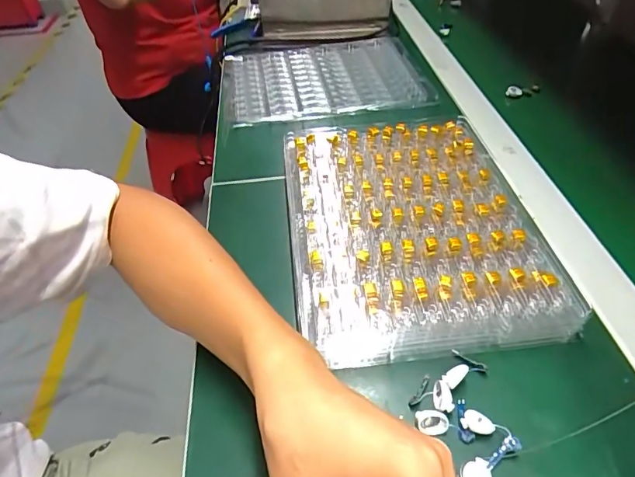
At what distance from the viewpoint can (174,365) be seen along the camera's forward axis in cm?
57.2

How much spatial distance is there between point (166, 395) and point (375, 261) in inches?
14.90

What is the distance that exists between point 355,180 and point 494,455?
0.813 ft

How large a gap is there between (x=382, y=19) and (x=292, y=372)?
62.3cm

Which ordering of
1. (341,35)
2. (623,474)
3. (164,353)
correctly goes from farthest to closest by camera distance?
(341,35)
(164,353)
(623,474)

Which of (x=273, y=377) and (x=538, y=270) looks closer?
(x=273, y=377)

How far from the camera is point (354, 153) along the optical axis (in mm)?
443

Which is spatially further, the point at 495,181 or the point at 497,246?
the point at 495,181

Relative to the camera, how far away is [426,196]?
398 millimetres

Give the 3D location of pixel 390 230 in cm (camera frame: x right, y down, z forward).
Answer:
(6.0, -0.7, 36.9)

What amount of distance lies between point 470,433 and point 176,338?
404 mm

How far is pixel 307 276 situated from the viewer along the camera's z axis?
1.117 ft

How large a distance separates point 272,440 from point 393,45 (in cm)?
59.2

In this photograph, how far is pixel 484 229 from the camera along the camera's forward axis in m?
0.361

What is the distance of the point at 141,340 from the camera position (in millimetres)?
571

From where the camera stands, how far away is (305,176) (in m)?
0.425

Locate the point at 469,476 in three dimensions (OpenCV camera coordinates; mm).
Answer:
(85, 133, 251)

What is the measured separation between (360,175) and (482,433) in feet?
0.784

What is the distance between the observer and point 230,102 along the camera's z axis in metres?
0.572

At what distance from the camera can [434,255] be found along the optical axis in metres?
0.345

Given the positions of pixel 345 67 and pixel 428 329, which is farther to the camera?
pixel 345 67

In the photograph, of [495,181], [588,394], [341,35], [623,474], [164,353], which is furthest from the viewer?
[341,35]

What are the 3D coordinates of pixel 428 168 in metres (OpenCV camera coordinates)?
(0.105, -0.067, 0.426)
